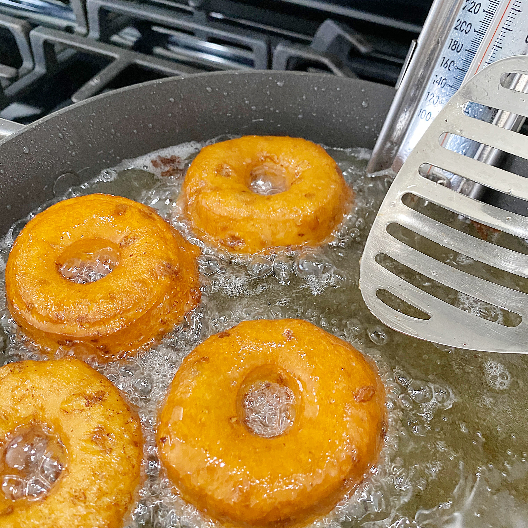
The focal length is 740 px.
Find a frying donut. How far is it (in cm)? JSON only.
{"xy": [91, 256], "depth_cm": 30.9}
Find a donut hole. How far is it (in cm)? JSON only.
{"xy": [268, 402], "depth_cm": 27.7}
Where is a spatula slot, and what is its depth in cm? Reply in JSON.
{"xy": [448, 294], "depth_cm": 31.5}
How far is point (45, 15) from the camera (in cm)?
41.4
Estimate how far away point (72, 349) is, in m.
0.284
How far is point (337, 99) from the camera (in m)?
0.364
